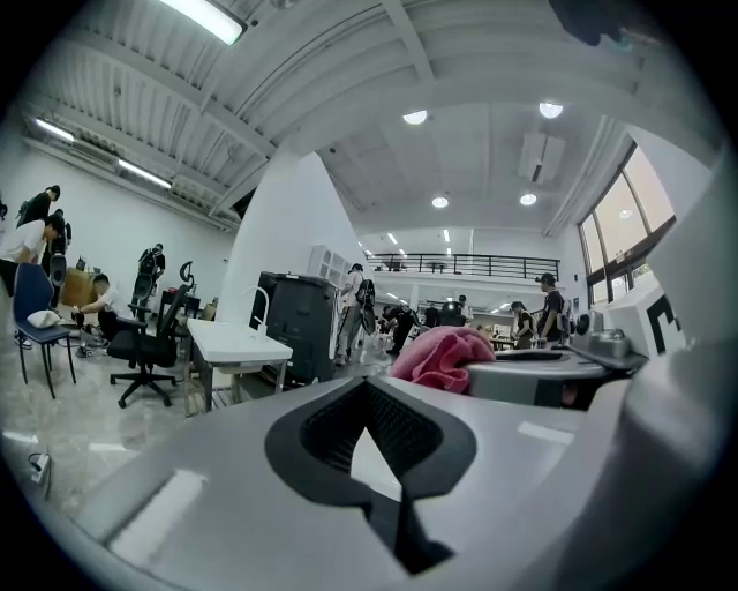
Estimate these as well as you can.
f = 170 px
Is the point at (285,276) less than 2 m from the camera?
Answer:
yes
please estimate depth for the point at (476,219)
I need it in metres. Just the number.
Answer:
5.53
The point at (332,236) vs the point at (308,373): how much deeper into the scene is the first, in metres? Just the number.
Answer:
2.07
